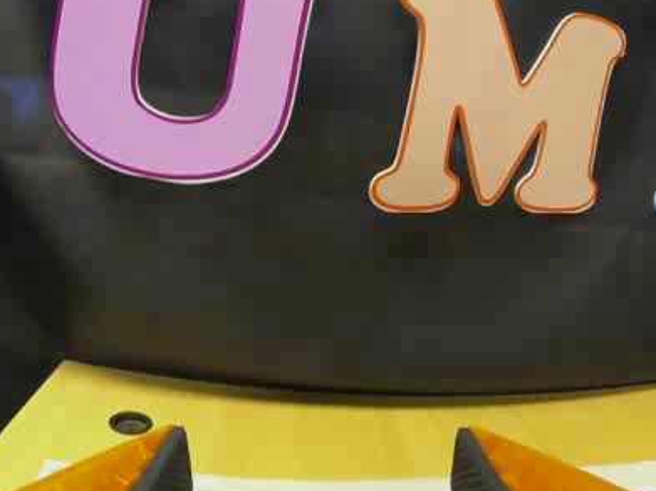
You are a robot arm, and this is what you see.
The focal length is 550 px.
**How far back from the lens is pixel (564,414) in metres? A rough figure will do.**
0.68 m

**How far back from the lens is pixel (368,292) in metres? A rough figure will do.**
0.62 m

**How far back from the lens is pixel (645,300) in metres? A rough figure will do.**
0.68 m

